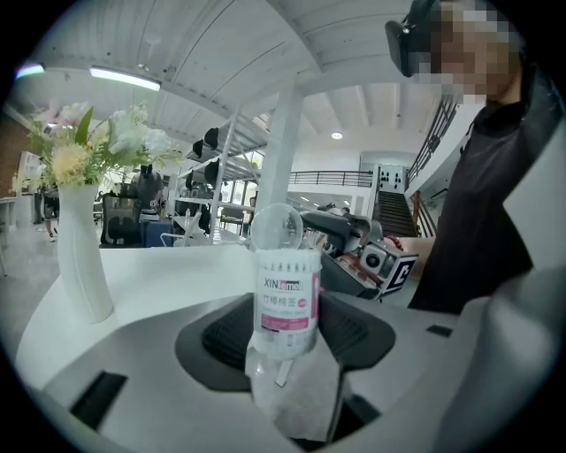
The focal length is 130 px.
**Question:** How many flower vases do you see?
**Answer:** There is one flower vase.

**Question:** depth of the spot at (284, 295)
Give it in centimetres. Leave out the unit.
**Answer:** 7.5

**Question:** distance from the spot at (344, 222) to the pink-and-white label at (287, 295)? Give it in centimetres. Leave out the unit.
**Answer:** 12.8

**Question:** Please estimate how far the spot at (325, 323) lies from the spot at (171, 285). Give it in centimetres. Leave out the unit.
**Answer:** 40.2

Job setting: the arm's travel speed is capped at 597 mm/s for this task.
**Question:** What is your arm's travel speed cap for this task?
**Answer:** 597 mm/s

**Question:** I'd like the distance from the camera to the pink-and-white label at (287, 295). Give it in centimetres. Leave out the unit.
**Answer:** 7.5

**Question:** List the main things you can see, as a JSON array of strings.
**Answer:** ["labelled plastic container", "dark gripper pads", "white vase", "flowers", "white table", "person in dark clothing", "staircase", "shelving", "ceiling lights"]

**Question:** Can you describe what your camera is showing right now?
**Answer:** A clear container with a pink-and-white label is held up close between dark gripper pads, with a white table, a vase of flowers, a person in dark clothing and a large bright indoor space behind it.

